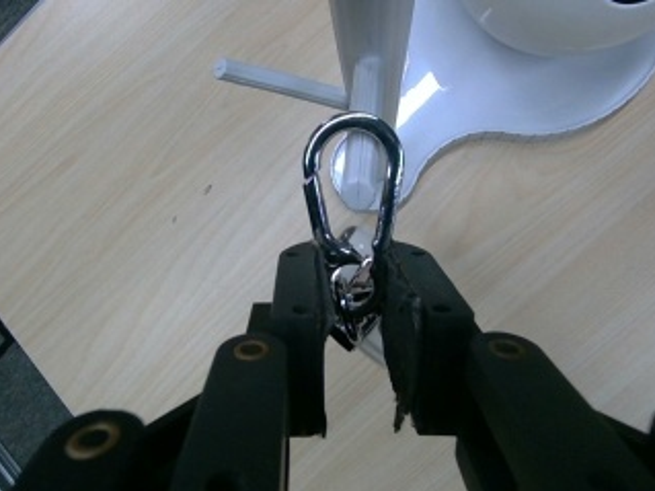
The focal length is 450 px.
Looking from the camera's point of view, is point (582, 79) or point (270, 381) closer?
point (270, 381)

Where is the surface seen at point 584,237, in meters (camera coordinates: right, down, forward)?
(0.168, -0.005, 0.294)

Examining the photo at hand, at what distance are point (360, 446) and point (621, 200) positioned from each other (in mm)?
238

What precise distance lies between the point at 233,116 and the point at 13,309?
0.771 feet

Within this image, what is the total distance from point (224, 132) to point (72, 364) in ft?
0.699

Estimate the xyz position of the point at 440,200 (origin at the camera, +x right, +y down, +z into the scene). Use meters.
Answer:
(0.077, -0.031, 0.307)

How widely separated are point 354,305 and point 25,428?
4.861 ft

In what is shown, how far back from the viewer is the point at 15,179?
0.348m

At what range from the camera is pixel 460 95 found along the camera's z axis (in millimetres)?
297

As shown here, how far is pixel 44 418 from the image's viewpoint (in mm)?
1207

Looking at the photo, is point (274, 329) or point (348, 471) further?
point (348, 471)

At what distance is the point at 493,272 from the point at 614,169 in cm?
10.3

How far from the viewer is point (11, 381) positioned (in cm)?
122.5

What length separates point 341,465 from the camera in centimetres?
30.6

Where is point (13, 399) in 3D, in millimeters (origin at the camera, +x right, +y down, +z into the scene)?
(-885, 434, 1222)

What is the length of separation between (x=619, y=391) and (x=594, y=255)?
8.8 cm

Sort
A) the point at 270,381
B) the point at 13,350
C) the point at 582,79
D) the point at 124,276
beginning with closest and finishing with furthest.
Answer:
the point at 270,381 → the point at 582,79 → the point at 124,276 → the point at 13,350

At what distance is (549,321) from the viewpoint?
295 millimetres

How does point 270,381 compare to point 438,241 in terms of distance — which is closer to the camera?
point 270,381

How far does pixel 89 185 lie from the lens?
0.340 m

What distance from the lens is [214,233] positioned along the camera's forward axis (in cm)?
32.6

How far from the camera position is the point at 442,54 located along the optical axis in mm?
301

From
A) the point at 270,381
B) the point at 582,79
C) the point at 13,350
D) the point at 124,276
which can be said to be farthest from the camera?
the point at 13,350
